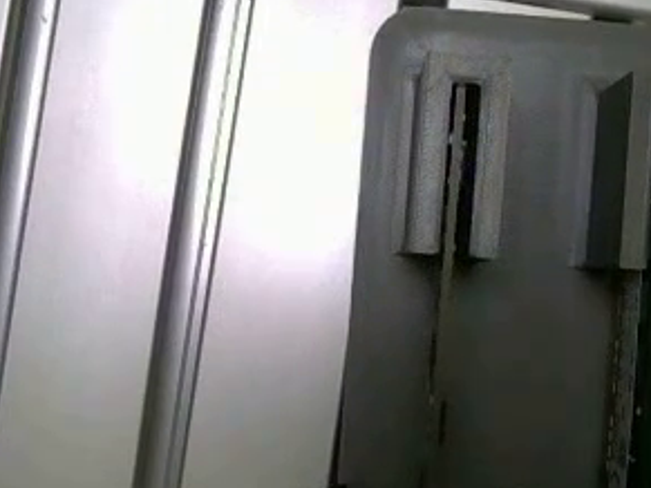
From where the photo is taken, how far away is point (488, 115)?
0.495ft

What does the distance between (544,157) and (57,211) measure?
9.8 centimetres

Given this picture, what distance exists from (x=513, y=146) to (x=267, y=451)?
7.8 cm

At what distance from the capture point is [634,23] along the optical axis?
181 millimetres

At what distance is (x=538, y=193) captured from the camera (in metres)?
0.171

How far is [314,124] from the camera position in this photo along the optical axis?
0.179 metres

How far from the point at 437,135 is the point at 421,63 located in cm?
2.5

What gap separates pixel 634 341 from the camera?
15.7cm

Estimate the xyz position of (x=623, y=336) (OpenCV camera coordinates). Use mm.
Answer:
(56, 17, 163)

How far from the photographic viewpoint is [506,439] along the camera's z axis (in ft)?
0.555

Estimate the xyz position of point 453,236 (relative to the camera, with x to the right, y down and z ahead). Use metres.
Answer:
(0.022, -0.001, 0.152)

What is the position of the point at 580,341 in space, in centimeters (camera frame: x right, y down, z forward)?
(5.0, 1.9, 17.0)

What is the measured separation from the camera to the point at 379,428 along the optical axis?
0.561ft

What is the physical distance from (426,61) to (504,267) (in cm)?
4.3

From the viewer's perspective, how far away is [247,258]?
17.9 cm

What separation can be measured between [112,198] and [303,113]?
42 millimetres

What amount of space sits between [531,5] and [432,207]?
0.188 ft

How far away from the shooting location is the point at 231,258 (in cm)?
17.9
